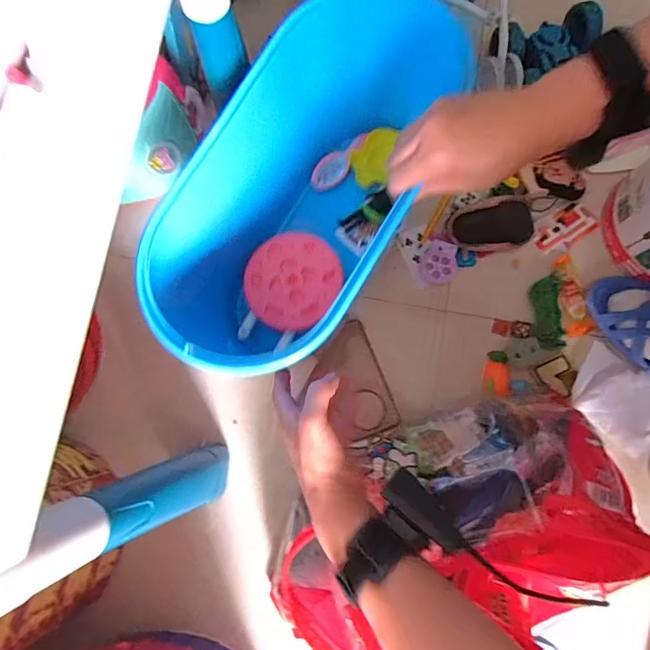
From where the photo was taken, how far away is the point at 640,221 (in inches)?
23.05

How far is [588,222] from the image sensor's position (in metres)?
0.66

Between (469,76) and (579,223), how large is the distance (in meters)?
0.31

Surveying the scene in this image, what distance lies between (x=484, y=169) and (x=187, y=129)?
439 mm

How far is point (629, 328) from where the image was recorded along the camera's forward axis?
0.60m

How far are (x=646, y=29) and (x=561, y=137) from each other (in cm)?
7.4

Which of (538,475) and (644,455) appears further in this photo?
(644,455)

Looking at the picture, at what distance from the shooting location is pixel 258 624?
23.08 inches

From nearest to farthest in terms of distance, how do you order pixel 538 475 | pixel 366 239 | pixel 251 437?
1. pixel 538 475
2. pixel 366 239
3. pixel 251 437

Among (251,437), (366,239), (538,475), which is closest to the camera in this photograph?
(538,475)

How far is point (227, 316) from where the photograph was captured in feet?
1.74

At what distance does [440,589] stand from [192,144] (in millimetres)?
613

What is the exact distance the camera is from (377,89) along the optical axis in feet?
1.70

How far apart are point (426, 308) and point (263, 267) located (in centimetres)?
26.0

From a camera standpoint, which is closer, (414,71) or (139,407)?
(414,71)

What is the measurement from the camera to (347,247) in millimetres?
573

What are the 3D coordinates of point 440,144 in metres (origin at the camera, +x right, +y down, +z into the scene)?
(0.088, -0.138, 0.330)

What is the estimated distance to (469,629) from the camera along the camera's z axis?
10.69 inches

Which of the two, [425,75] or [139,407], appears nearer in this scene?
[425,75]

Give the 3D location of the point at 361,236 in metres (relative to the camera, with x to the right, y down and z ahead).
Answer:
(0.049, -0.116, 0.569)

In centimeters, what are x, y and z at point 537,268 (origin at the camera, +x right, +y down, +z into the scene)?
(32.4, -8.6, 65.9)

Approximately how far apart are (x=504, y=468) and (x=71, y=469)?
20.45 inches

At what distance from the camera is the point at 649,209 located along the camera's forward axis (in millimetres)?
566
